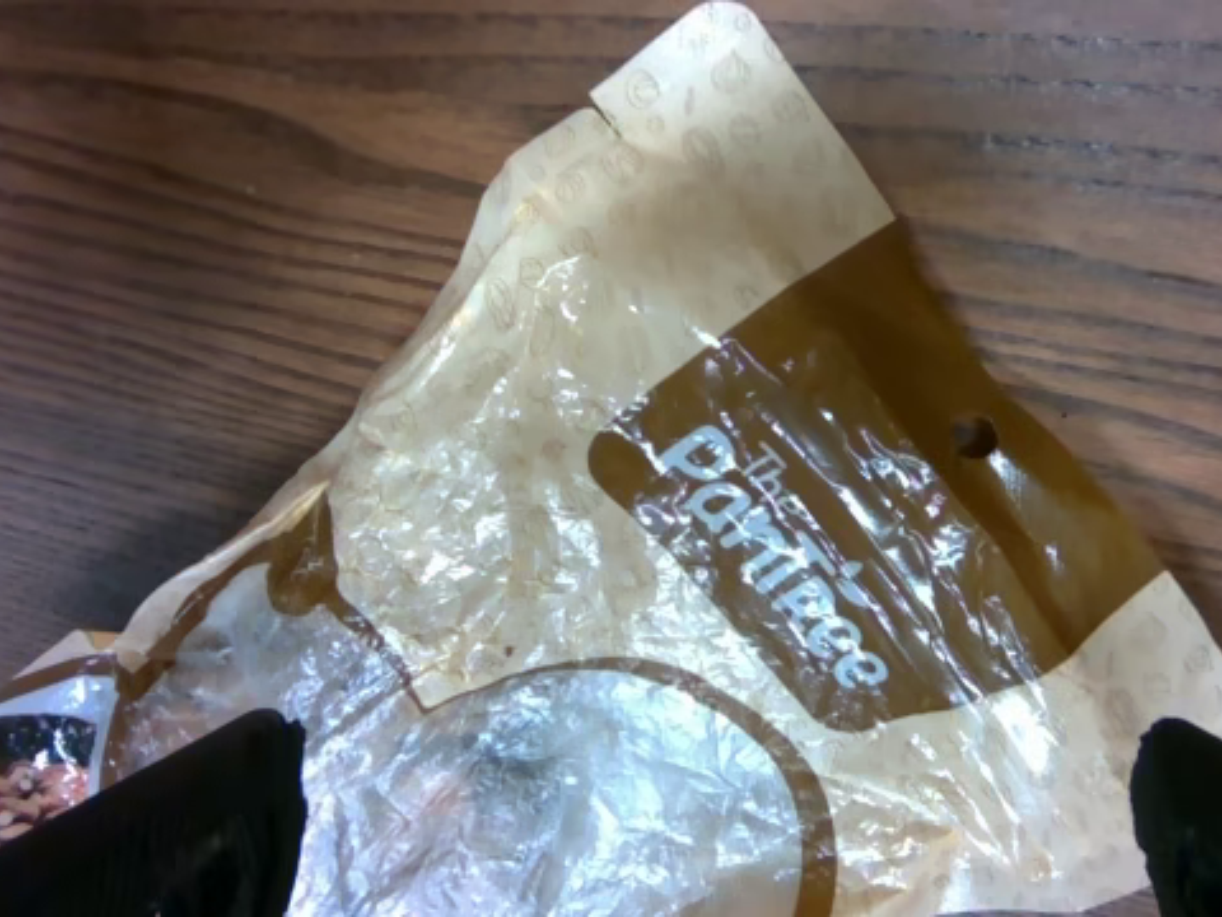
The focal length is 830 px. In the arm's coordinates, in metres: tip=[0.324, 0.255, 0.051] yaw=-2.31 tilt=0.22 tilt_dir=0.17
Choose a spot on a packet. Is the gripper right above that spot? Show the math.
Packet: at (726, 640)
Going straight down, the gripper lands at: (784, 592)
Error right in the image ≈ -0.010 m
Error up in the image ≈ -0.010 m
Image right, in the arm's axes = (cos(yaw), sin(yaw)) = (cos(-2.31), sin(-2.31)) = (-0.674, -0.739)
Image up, in the arm's axes = (-sin(yaw), cos(yaw)) = (0.739, -0.674)
Move = error right * image right + error up * image up = -0.010 * (-0.674, -0.739) + (-0.010) * (0.739, -0.674) = (-0.001, 0.014) m
Goal = tip + move = (0.324, 0.255) + (-0.001, 0.014) = (0.323, 0.269) m
Length of the move = sqrt((-0.001)^2 + 0.014^2) = 0.014 m
Lined up (within 0.02 m)? 0.014 < 0.02, so yes
